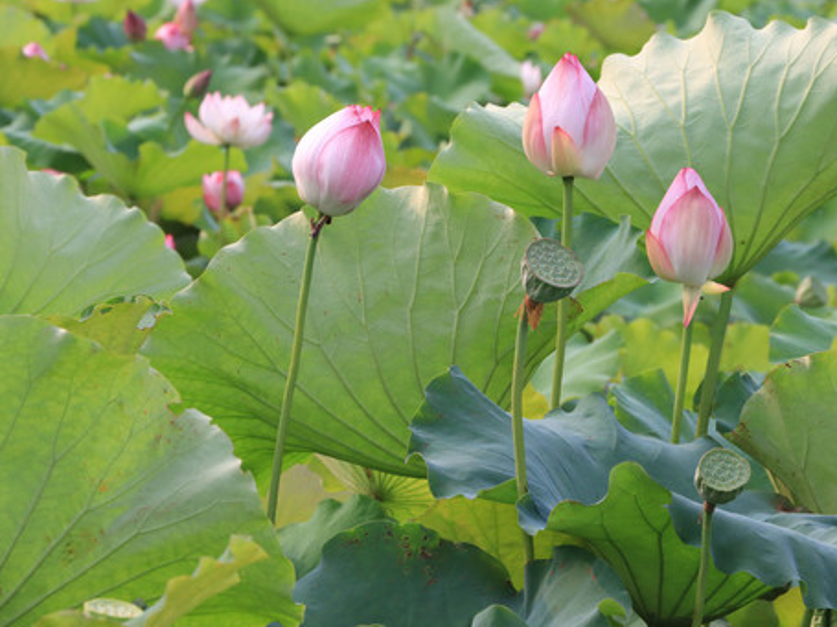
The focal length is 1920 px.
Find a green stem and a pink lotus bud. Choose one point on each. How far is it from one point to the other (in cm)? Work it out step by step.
Green stem: at (293, 361), depth: about 191.7 cm
Pink lotus bud: at (688, 238), depth: about 191.9 cm
Gap across the image: about 41.4 cm
Depth gap = 191.9 - 191.7 = 0.2 cm
Straight-line distance = sqrt(gap across the image^2 + depth gap^2) = sqrt(41.4^2 + 0.2^2) = 41.4 cm
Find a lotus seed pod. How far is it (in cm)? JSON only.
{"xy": [550, 271], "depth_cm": 172.9}
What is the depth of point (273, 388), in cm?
209.4
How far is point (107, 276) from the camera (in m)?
2.31
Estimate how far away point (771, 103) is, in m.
2.28
